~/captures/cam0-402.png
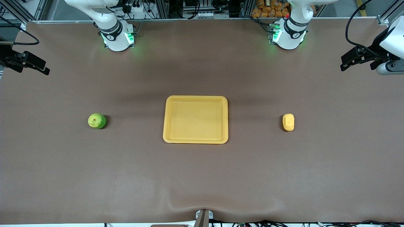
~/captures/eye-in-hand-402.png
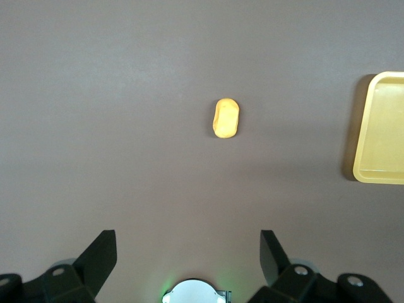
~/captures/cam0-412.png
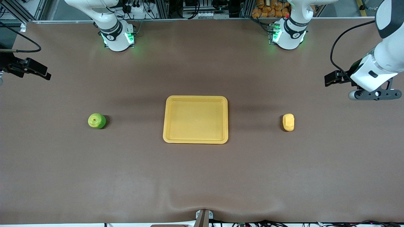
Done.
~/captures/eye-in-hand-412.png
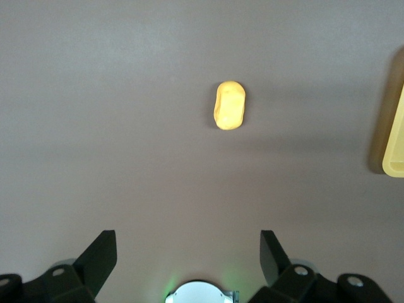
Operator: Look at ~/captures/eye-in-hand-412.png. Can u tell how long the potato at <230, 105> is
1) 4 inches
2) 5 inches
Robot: 1
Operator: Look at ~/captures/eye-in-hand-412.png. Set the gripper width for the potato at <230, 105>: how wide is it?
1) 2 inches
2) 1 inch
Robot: 1
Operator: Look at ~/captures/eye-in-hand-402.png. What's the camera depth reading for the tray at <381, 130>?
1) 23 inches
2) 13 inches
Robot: 1
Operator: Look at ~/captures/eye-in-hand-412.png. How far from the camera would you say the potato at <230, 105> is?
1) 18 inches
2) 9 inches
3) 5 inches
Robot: 1
